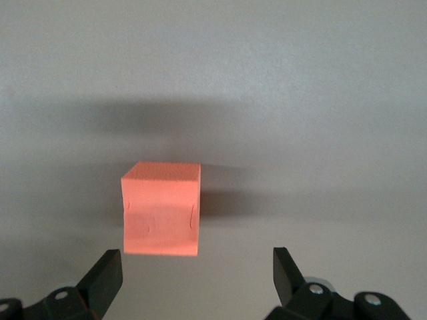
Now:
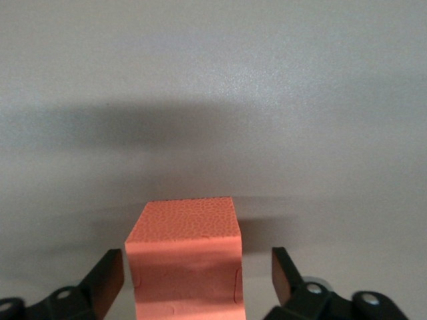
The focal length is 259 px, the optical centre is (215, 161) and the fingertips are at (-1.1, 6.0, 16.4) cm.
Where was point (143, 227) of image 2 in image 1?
[134, 172]
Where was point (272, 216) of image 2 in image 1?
[245, 191]
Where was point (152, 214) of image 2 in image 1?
[141, 167]
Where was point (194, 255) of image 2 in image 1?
[166, 192]
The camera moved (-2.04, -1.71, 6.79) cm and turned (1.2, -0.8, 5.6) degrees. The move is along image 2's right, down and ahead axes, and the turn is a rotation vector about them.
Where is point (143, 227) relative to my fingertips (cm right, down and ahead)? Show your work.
Match in image 1: (134, 172)
Lens distortion: small
Without the rotation = (134, 172) rotated by (-1.2, 0.8, -5.6) degrees = (140, 185)
Disparity in y = 185 - 227 = -42 px
Pixels from centre = 185 - 161 = 24 px
Depth = (focal length × move down - pixels from centre × move ahead) / disparity = (259 × (-1.71) - 24 × 6.79) / (-42) = (-442.89 - 162.96) / (-42) = -605.85 / (-42) = 14.4 cm
Right of the camera = (x - centre x) × depth / focal length = (143 - 215) × 14.4 / 259 = -4.0 cm
Down from the camera = (y - centre y) × depth / focal length = (227 - 161) × 14.4 / 259 = 3.7 cm
From the fingertips = (right, down, depth) - fingertips = (-4.0, 3.7, 14.4) - (-1.1, 6.0, 16.4) = (-2.9, -2.3, -2.0) cm
Would closing now pinch that exact spot? no
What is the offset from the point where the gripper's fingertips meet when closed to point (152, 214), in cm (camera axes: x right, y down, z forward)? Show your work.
Match in image 1: (141, 167)
Lens distortion: small
Without the rotation = (141, 167) rotated by (-1.2, 0.8, -5.6) degrees = (146, 179)
Disparity in y = 179 - 214 = -35 px
Pixels from centre = 179 - 161 = 18 px
Depth = (focal length × move down - pixels from centre × move ahead) / disparity = (259 × (-1.71) - 18 × 6.79) / (-35) = (-442.89 - 122.22) / (-35) = -565.11 / (-35) = 16.1 cm
Right of the camera = (x - centre x) × depth / focal length = (152 - 215) × 16.1 / 259 = -3.9 cm
Down from the camera = (y - centre y) × depth / focal length = (214 - 161) × 16.1 / 259 = 3.3 cm
From the fingertips = (right, down, depth) - fingertips = (-3.9, 3.3, 16.1) - (-1.1, 6.0, 16.4) = (-2.8, -2.7, -0.3) cm
Would closing now pinch that exact spot? no
